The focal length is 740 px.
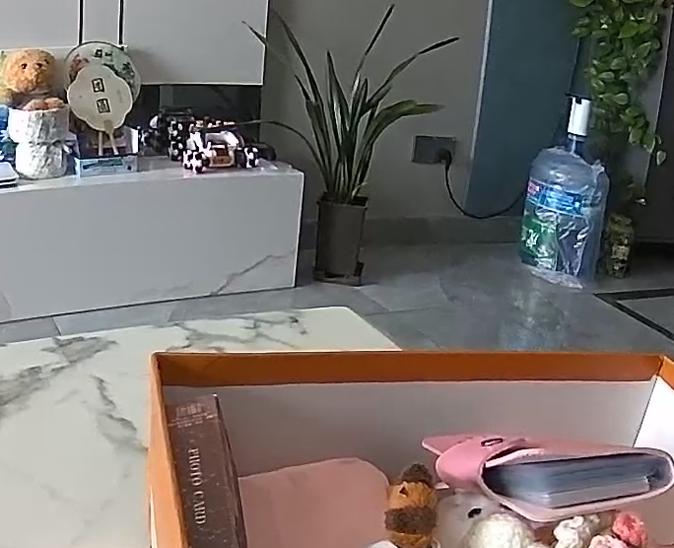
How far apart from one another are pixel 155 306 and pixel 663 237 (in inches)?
73.23

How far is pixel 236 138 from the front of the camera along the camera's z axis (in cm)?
173.8

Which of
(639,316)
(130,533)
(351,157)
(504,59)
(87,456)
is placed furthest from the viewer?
(504,59)

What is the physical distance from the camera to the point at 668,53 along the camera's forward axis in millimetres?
2250

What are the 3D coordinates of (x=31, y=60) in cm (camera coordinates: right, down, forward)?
(-64.9, -50.1, 149.4)

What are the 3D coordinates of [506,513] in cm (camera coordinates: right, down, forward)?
(6.6, 8.6, 26.2)

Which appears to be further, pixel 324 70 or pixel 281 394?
pixel 324 70

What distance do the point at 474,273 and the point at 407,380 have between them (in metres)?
1.875

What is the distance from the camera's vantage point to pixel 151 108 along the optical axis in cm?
177.5

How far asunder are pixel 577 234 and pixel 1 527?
2108mm

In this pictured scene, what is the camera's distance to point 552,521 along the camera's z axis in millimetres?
250

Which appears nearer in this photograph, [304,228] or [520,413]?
[520,413]

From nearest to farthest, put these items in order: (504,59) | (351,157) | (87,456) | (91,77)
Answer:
1. (87,456)
2. (91,77)
3. (351,157)
4. (504,59)

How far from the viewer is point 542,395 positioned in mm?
378

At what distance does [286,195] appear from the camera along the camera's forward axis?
1.758 meters

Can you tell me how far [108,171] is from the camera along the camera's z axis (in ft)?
5.205

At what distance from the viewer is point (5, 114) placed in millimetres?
1554

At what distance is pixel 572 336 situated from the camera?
6.020 ft

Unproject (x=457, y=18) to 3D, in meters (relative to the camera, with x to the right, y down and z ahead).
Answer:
(0.386, -0.799, 2.172)

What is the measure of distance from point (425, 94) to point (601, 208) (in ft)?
2.102

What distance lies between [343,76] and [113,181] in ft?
2.592

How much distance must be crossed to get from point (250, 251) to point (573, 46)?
1.469m
